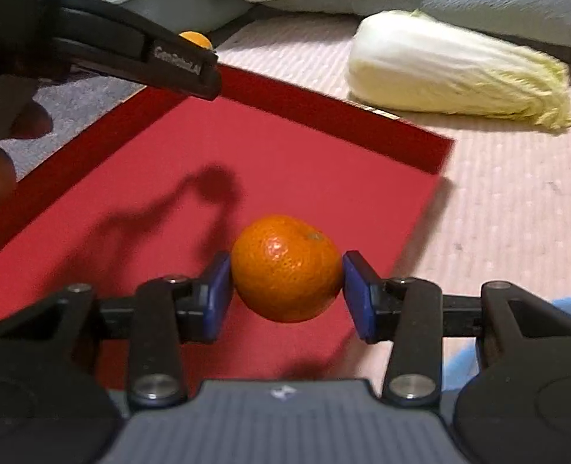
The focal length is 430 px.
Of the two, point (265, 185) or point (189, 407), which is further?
point (265, 185)

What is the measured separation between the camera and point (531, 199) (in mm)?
276

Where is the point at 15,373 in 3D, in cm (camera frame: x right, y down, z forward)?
(-4.2, 2.4, 5.7)

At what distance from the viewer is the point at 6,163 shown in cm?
14.5

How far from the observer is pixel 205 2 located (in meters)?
0.429

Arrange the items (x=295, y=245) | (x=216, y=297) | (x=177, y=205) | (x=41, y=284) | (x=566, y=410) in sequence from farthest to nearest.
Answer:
(x=177, y=205)
(x=41, y=284)
(x=295, y=245)
(x=216, y=297)
(x=566, y=410)

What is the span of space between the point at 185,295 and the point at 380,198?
0.681 ft

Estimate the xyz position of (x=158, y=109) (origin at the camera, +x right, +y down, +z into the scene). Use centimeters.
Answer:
(-11.0, -10.3, 35.6)

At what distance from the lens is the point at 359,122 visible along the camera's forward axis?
1.012 ft

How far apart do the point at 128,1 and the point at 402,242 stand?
0.355m

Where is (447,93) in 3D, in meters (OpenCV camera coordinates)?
(0.129, -0.106, 0.318)

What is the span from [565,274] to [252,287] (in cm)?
21.0

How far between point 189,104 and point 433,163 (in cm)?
21.5

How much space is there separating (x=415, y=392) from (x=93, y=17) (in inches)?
5.07

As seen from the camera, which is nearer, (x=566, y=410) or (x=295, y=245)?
(x=566, y=410)

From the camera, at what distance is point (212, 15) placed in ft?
1.457

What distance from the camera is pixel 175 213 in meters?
0.292

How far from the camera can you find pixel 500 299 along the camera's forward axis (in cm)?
8.7

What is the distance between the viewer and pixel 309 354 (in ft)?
0.740

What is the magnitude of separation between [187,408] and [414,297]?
5.6 cm

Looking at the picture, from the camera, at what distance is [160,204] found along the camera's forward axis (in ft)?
0.976

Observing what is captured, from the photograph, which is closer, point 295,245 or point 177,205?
point 295,245

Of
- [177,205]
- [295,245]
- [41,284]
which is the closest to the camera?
[295,245]
